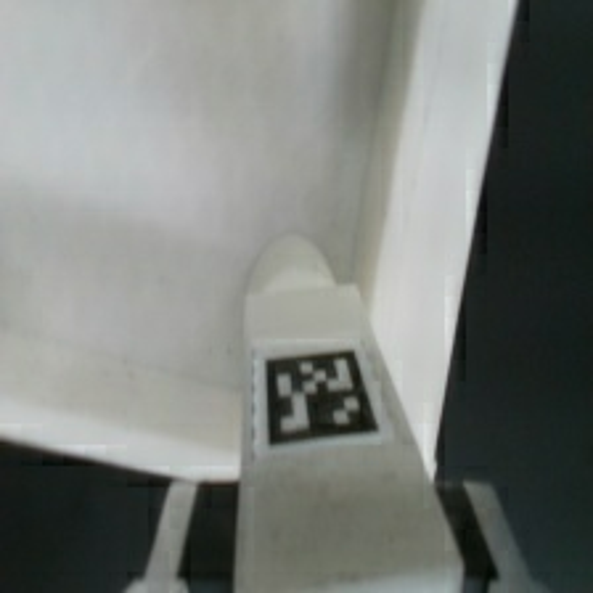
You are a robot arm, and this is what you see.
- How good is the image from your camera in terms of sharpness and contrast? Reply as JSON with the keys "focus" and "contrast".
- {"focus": "soft and slightly blurry", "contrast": "strong between the pale objects and the dark surroundings"}
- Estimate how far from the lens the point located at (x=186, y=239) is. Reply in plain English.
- In this image, the depth of the point located at (x=186, y=239) is roughly 137 mm.
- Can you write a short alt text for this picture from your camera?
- A pale gripper finger with a black-and-white square marker reaches into the corner of an empty-looking white tray.
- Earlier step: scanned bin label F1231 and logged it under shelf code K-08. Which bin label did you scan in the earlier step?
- The bin label I scanned was F1231.
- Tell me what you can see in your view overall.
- A light-coloured gripper part with a rounded tip and a square black-and-white marker extends up from the bottom of the view. It reaches over the corner of a white, raised-edge container whose visible interior looks empty. The area outside the container is very dark.
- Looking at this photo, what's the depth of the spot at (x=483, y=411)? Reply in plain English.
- The range from the camera to the spot at (x=483, y=411) is 163 mm.
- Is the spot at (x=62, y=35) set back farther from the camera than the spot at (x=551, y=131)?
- No.
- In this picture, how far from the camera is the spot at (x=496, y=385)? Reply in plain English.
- Seen from the camera, the spot at (x=496, y=385) lies at a depth of 162 mm.
